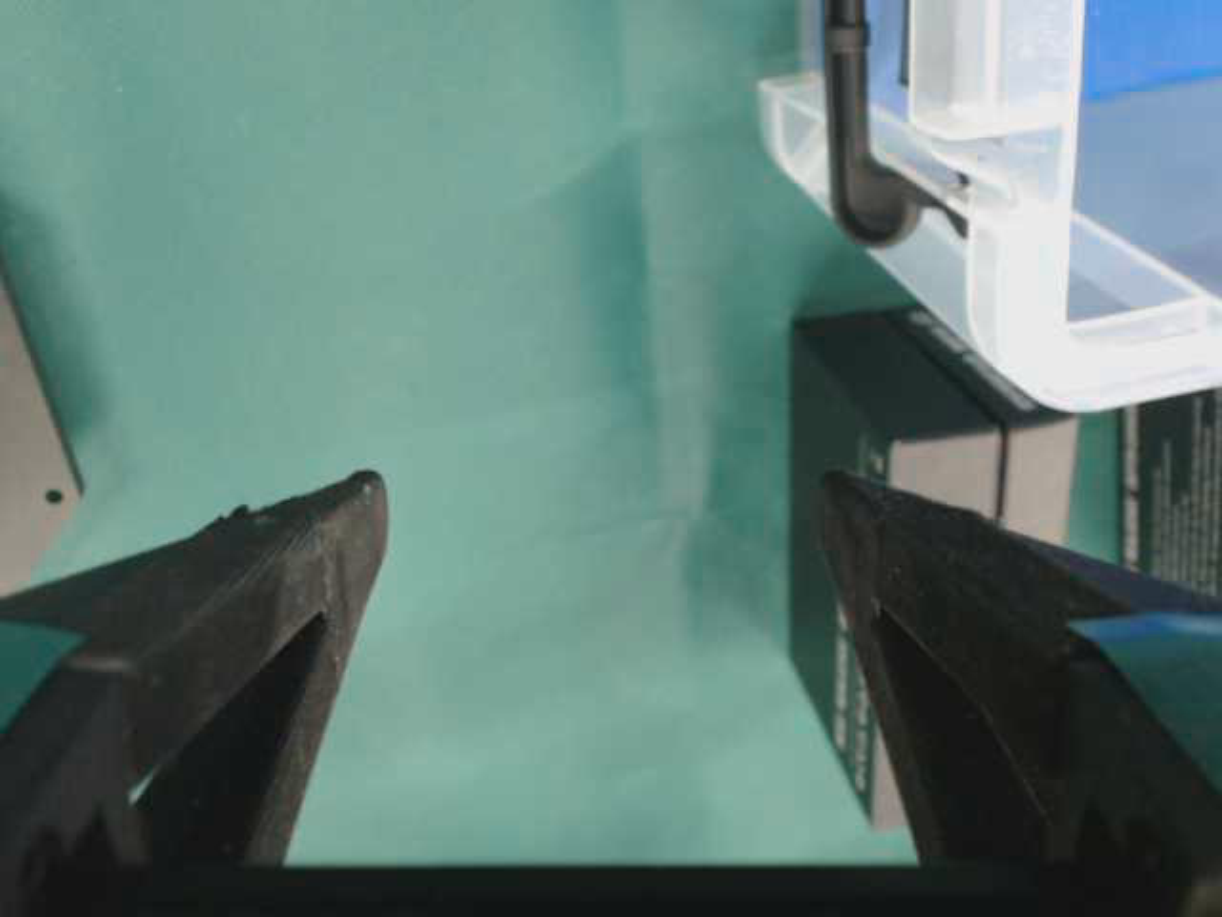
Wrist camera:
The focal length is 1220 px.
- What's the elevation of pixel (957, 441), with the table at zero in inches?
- It's 3.4 inches up.
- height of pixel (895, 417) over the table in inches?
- Its height is 2.9 inches.
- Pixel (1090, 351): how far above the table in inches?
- Its height is 6.4 inches.
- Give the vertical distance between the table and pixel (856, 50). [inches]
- Its height is 3.9 inches.
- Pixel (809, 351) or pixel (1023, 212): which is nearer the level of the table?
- It's pixel (809, 351).
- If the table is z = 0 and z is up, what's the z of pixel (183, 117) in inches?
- Its height is 0.0 inches.
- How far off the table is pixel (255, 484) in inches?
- It's 0.0 inches up.
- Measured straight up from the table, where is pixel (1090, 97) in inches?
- It's 0.9 inches up.
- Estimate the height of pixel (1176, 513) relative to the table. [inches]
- Its height is 1.5 inches.
